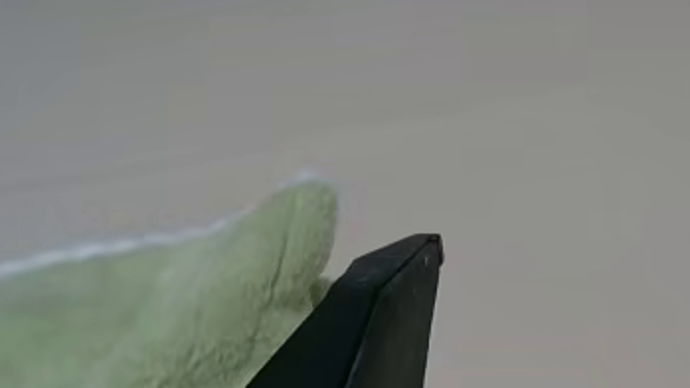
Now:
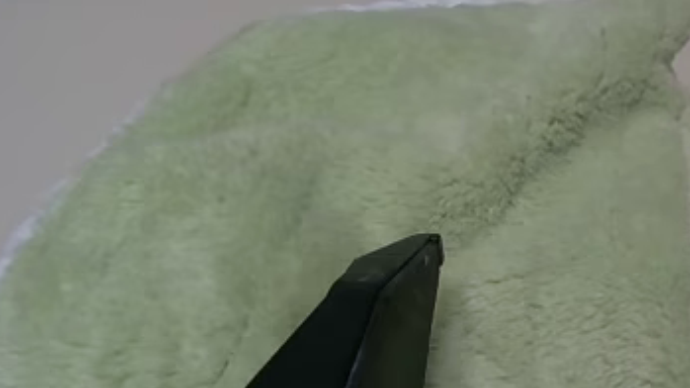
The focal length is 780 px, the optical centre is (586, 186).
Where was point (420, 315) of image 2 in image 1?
on the gripper
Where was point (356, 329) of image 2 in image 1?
on the gripper
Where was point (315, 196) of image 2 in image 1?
out of view
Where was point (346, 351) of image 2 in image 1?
on the gripper
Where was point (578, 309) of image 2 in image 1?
out of view
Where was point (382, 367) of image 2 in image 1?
on the gripper
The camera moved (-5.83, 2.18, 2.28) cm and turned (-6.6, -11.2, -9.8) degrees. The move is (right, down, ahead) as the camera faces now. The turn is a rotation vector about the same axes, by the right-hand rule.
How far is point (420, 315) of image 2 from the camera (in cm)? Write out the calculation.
Match in image 1: it moves with the camera, so can't triangulate
Depth by eye ~ 11.9 cm
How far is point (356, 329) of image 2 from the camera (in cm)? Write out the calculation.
Match in image 1: it moves with the camera, so can't triangulate
Depth by eye ~ 9.4 cm
